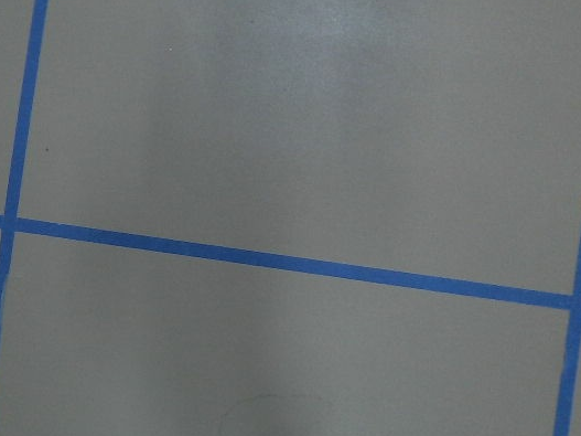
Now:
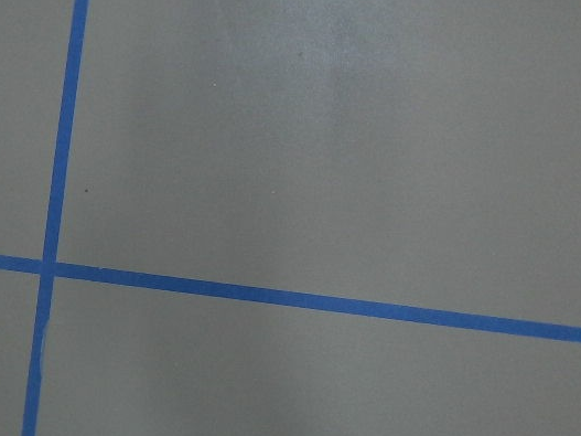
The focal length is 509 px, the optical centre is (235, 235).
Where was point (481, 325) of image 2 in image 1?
[424, 283]
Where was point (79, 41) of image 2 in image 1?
[44, 6]
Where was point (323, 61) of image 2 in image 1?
[276, 27]
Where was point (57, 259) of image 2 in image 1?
[19, 216]
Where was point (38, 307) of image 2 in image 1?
out of view
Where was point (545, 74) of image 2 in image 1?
[488, 42]
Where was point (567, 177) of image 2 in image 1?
[508, 141]
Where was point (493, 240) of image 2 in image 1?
[436, 201]
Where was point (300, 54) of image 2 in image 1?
[254, 21]
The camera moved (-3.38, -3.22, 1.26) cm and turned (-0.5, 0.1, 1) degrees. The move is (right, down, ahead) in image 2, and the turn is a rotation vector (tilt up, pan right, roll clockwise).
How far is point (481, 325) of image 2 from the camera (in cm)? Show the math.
In image 1: (424, 283)
Lens distortion: small
Corrected for the turn = (424, 283) rotated by (0.5, -0.1, -1) degrees = (424, 275)
Disparity in x = 424 − 481 = -57 px
Pixels from centre = 424 − 235 = 189 px
Depth = (focal length × move right − pixels from centre × move ahead) / disparity = (509 × (-3.38) − 189 × 1.26) / (-57) = (-1720.42 − 238.14) / (-57) = -1958.56 / (-57) = 34.4 cm
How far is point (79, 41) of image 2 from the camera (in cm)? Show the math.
In image 1: (44, 6)
Lens distortion: small
Corrected for the turn = (44, 6) rotated by (0.5, -0.1, -1) degrees = (38, 4)
Disparity in x = 38 − 79 = -41 px
Pixels from centre = 38 − 235 = -197 px
Depth = (focal length × move right − pixels from centre × move ahead) / disparity = (509 × (-3.38) − (-197) × 1.26) / (-41) = (-1720.42 − (-248.22)) / (-41) = -1472.2 / (-41) = 35.9 cm
